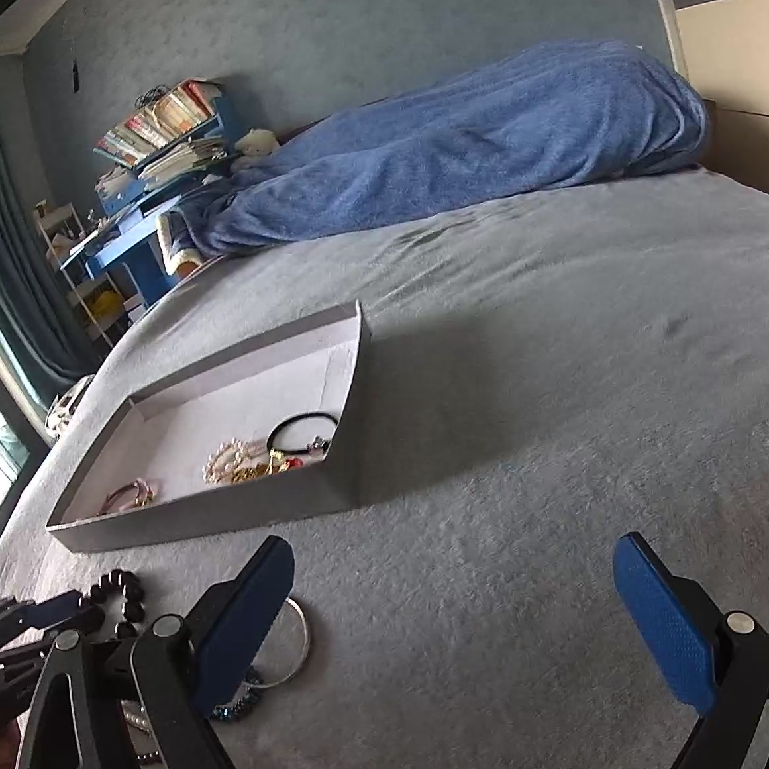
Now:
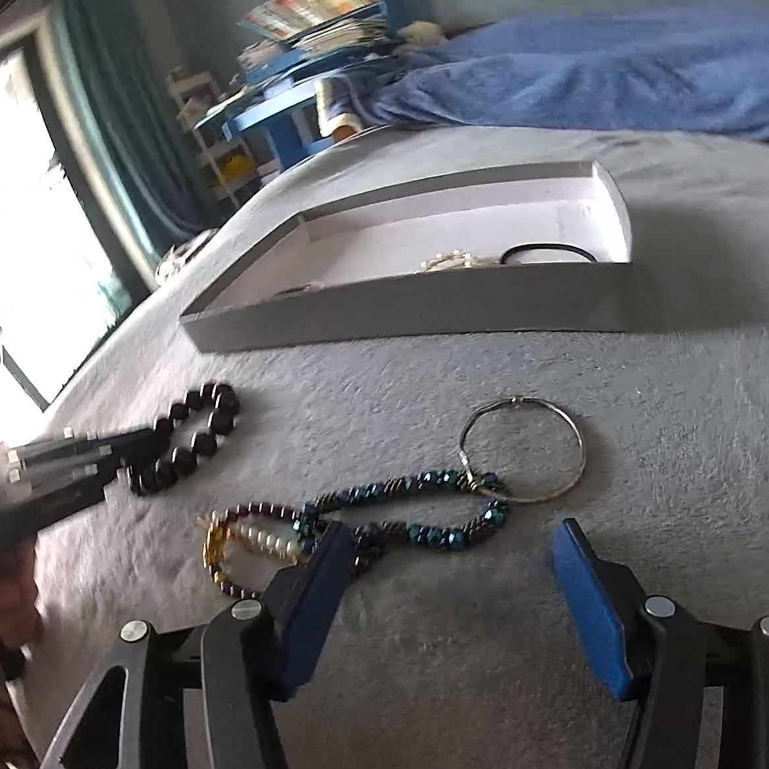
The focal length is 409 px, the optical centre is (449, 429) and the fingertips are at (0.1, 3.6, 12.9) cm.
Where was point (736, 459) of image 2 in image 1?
[439, 627]
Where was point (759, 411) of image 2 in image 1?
[472, 569]
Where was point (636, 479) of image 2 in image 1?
[349, 658]
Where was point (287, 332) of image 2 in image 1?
[123, 538]
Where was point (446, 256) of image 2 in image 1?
[225, 446]
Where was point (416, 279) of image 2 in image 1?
[188, 499]
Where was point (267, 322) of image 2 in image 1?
[107, 531]
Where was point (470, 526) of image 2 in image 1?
[236, 706]
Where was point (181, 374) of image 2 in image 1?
[62, 570]
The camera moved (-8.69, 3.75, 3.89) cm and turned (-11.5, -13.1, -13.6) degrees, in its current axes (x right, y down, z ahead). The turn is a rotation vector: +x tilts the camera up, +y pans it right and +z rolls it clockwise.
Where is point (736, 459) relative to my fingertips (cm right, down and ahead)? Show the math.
In image 1: (439, 627)
Lens distortion: too large to triangulate
Depth by eye ≈ 12.1 cm
Right of the camera ≈ 10.4 cm
Down from the camera ≈ 1.1 cm
Offset = (right, down, depth) − fingertips = (10.4, 1.1, 12.1) − (0.1, 3.6, 12.9) = (10.3, -2.5, -0.8) cm
Between the fingers? no
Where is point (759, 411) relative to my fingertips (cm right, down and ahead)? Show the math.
In image 1: (472, 569)
Lens distortion: too large to triangulate
Depth by eye ≈ 13.0 cm
Right of the camera ≈ 12.5 cm
Down from the camera ≈ -0.7 cm
Offset = (right, down, depth) − fingertips = (12.5, -0.7, 13.0) − (0.1, 3.6, 12.9) = (12.4, -4.3, 0.1) cm
Between the fingers? no
